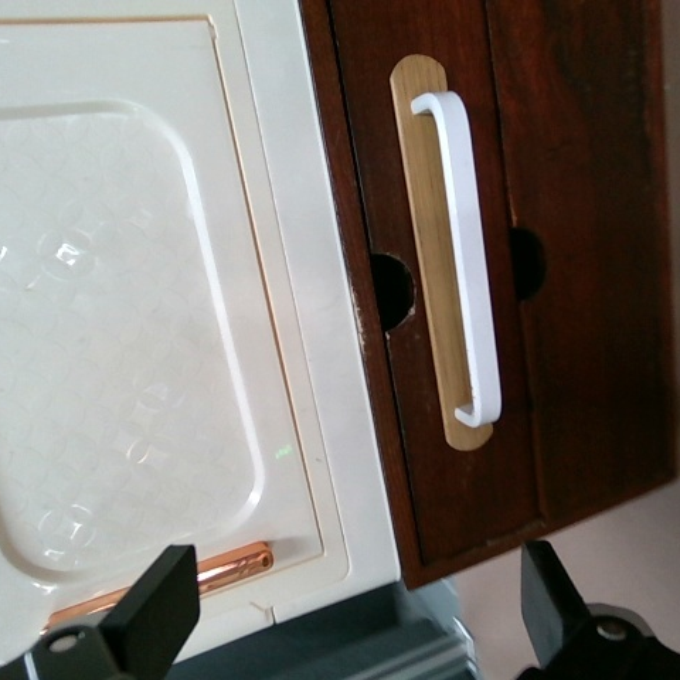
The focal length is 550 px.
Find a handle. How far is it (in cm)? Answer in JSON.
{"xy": [444, 105], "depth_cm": 24.2}
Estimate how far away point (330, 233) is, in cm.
26.7
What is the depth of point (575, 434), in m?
0.34
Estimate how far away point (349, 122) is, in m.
0.26
